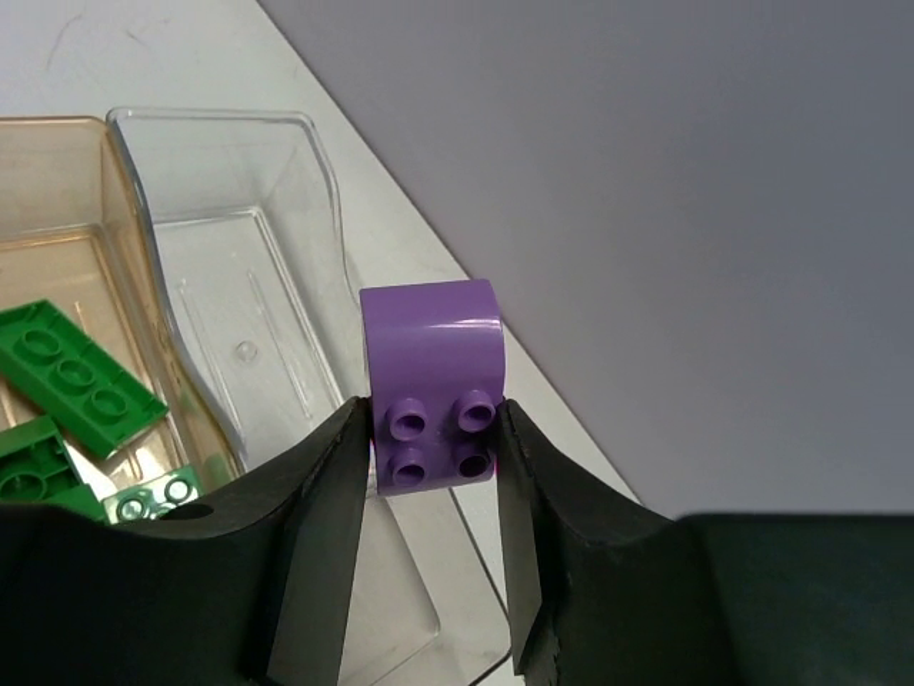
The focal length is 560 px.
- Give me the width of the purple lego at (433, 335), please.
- 0.031 m
